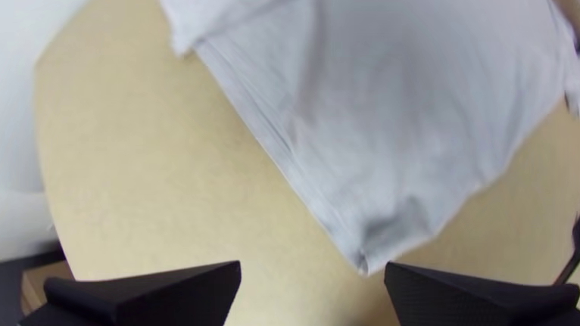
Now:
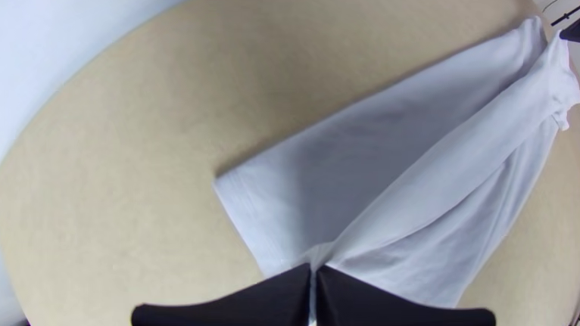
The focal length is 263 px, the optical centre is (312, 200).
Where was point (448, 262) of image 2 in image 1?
[315, 19]
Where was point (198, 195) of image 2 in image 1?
[157, 9]
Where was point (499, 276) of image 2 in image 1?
[402, 53]
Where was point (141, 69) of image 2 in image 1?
out of view
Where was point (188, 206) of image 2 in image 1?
[150, 14]
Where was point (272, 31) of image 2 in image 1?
out of view
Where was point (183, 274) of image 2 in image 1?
[136, 44]
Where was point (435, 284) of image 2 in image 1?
[302, 33]
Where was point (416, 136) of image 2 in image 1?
out of view
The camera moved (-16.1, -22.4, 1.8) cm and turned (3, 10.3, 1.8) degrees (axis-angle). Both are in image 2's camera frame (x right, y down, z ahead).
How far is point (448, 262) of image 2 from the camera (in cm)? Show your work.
Match in image 1: (315, 19)
Lens distortion: too large to triangulate
Depth by eye ≈ 20.4 cm
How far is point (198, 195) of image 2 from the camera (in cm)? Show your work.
Match in image 1: (157, 9)
Lens distortion: too large to triangulate
Depth by eye ≈ 17.6 cm
